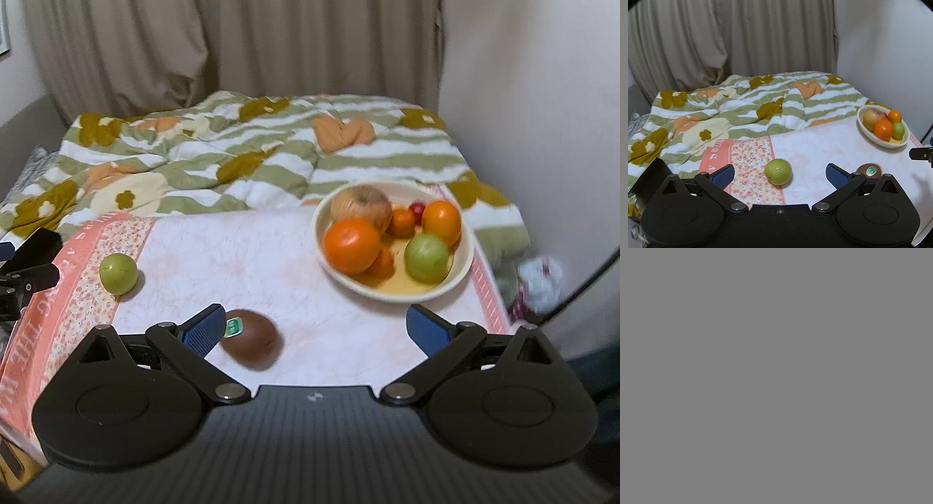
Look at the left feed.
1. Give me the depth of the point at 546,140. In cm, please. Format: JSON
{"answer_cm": 56.8}
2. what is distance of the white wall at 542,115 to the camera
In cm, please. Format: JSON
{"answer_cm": 55.2}
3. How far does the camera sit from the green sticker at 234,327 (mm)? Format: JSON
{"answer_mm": 249}
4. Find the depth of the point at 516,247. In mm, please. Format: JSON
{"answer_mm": 494}
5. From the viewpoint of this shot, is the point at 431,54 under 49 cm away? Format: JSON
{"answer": false}
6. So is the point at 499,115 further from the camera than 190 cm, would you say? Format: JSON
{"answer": false}
